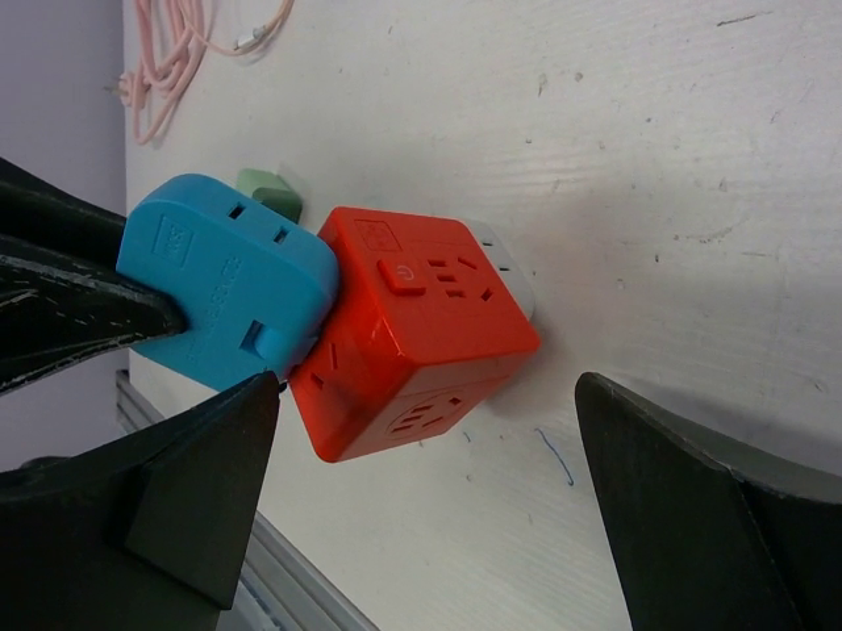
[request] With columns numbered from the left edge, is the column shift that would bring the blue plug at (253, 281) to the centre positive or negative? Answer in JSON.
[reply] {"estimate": "positive"}
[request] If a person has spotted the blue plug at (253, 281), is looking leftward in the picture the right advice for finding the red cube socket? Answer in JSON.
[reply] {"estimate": "no"}
